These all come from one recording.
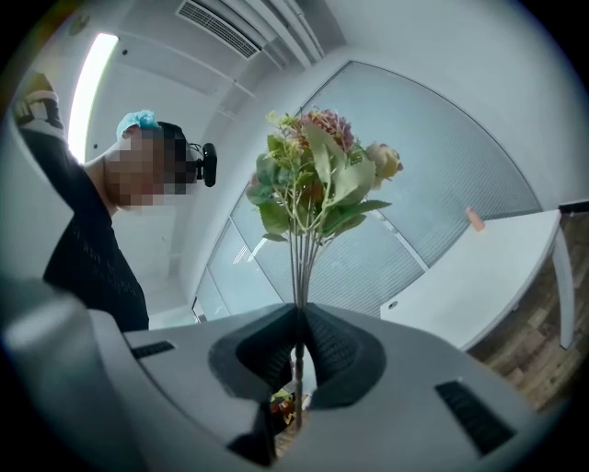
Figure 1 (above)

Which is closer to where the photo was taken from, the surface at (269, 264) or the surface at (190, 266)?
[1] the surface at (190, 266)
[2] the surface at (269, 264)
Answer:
[2] the surface at (269, 264)
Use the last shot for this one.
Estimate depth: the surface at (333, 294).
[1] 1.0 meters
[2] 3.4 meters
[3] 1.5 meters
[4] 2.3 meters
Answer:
[1] 1.0 meters
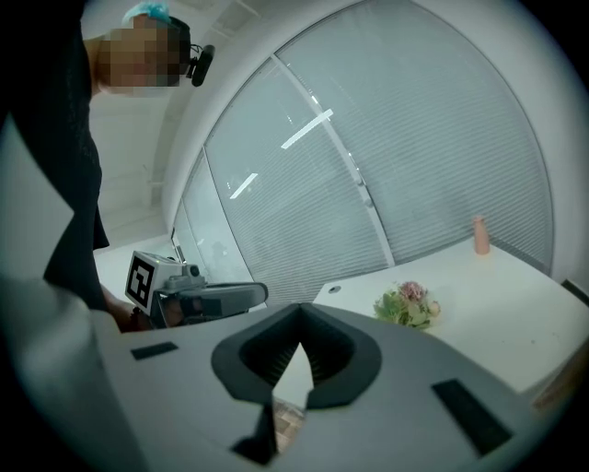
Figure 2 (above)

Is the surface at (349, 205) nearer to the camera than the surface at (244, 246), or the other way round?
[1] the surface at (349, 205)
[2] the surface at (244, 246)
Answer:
[1] the surface at (349, 205)
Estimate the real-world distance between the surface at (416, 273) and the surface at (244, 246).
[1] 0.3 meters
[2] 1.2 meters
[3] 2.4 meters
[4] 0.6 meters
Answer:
[2] 1.2 meters
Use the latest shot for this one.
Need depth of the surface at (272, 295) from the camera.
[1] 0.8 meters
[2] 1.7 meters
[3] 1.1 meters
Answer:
[3] 1.1 meters
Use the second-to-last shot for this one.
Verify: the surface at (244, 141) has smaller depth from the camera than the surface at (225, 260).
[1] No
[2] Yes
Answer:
[2] Yes
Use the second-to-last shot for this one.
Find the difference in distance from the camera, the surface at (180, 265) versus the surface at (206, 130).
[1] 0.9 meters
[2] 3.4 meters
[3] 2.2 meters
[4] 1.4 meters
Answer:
[4] 1.4 meters
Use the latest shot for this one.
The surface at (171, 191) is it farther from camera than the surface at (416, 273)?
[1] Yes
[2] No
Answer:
[1] Yes
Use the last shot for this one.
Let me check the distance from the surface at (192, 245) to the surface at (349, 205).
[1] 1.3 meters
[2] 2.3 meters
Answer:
[2] 2.3 meters
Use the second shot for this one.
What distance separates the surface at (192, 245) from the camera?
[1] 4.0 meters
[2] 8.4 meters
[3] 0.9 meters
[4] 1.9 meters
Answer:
[4] 1.9 meters
